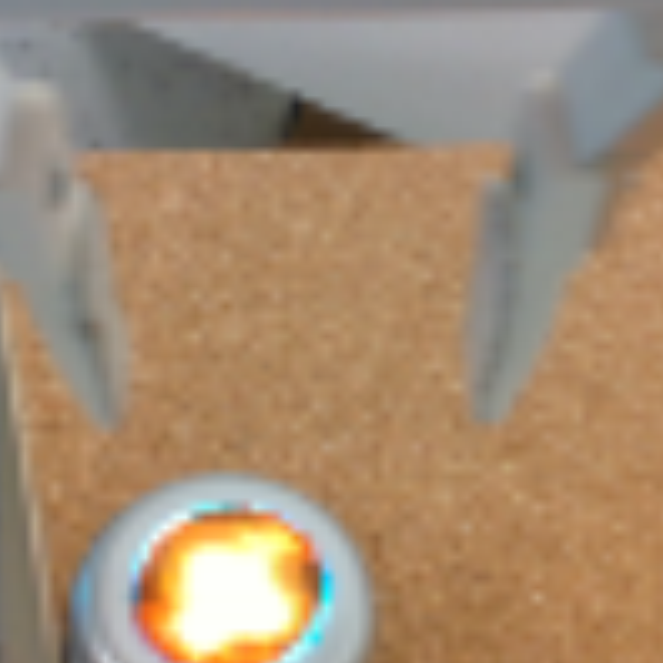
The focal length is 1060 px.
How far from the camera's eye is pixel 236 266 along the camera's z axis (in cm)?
36.3

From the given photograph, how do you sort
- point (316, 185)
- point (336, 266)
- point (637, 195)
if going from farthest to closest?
point (637, 195)
point (316, 185)
point (336, 266)

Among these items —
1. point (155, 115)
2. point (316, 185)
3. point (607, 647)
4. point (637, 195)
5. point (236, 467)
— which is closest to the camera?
point (607, 647)

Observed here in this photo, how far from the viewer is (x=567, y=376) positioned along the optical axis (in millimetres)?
354

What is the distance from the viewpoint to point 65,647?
0.775ft

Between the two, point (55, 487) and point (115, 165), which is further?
point (115, 165)

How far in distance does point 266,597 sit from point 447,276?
0.179 meters

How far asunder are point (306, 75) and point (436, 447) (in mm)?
611

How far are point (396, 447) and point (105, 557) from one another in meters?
0.113

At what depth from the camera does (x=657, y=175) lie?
1.472ft

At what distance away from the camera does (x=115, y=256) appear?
356 millimetres

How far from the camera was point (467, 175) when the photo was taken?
1.395 feet

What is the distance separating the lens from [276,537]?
0.239m

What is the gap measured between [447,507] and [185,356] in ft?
0.306

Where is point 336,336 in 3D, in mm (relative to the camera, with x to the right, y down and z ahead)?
(2, 2, 348)

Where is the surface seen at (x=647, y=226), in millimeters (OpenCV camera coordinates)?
(125, -42, 422)

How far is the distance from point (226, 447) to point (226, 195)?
117mm

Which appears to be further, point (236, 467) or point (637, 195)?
point (637, 195)

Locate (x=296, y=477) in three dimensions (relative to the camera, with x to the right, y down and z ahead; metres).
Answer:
(-0.010, 0.042, 0.305)

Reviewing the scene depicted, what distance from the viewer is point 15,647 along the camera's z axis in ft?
1.433

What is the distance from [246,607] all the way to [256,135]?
956 mm

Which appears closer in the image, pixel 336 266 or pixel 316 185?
pixel 336 266

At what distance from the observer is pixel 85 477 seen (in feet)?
0.958
